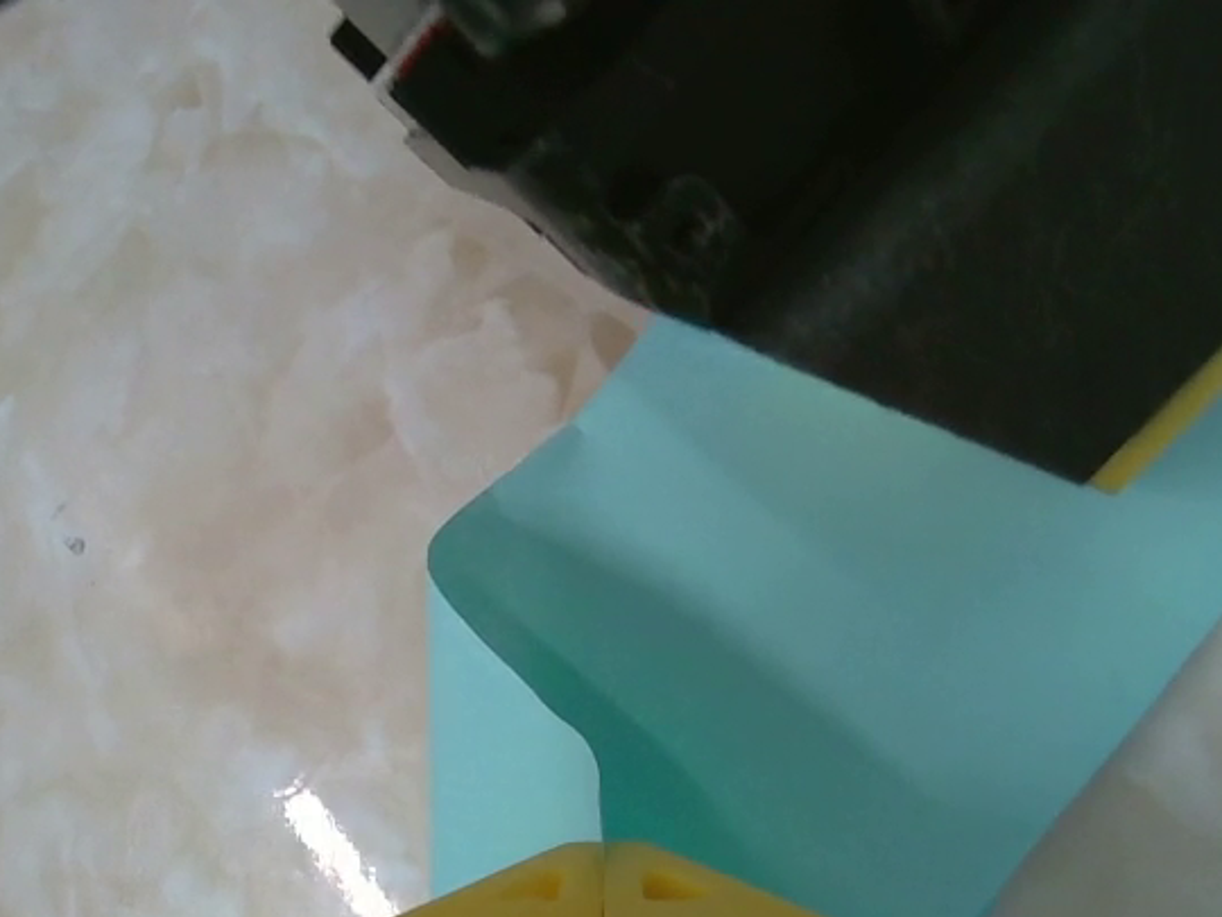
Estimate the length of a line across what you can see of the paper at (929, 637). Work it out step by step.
Real span ≈ 11.6 cm
Endpoints: (433, 653), (1209, 629)
Apparent span = sqrt((1209 - 433)^2 + (653 - 629)^2) = 776 px
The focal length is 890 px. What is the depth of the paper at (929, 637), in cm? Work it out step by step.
Depth = focal length * real span / apparent span = 890 * 11.6 / 776 = 13.3 cm
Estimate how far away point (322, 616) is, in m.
0.161
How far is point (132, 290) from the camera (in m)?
0.196
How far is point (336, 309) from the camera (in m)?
0.177
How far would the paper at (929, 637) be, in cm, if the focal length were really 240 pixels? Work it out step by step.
Depth = focal length * real span / apparent span = 240 * 11.6 / 776 = 3.6 cm
